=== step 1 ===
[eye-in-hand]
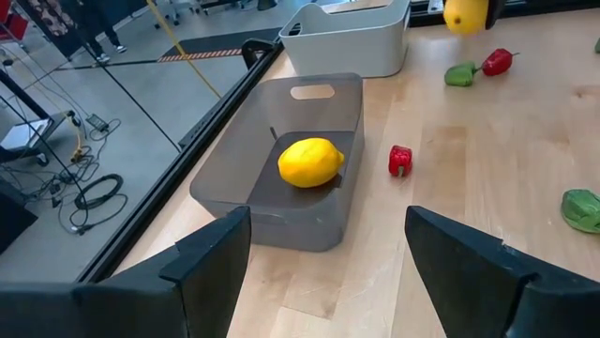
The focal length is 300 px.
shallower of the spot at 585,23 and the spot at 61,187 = spot at 585,23
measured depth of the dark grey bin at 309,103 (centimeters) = 39.0
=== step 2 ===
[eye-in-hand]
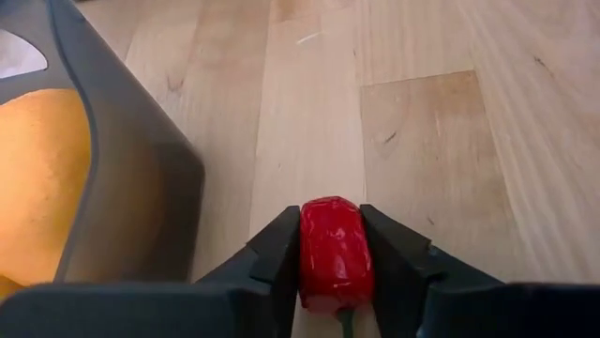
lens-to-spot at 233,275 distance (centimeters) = 6.0
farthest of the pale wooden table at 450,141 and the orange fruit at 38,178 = pale wooden table
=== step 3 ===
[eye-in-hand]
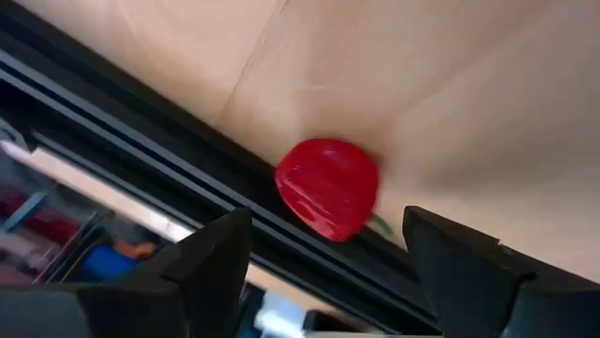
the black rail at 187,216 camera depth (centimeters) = 15.7
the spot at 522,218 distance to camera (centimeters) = 11.6
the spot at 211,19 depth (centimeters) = 9.2
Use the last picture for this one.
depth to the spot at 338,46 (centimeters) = 8.6
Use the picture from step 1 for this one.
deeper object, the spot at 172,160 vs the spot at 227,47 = spot at 227,47
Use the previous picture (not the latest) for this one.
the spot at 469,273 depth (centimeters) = 6.1
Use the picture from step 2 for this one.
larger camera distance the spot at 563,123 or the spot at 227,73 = spot at 227,73
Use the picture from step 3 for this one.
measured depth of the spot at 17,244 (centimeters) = 226.8
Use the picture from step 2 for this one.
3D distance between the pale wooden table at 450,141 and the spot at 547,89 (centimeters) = 4.1
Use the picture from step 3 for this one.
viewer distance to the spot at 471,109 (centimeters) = 8.8
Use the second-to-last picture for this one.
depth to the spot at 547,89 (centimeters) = 11.2
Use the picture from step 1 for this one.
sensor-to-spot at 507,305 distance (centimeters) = 6.1
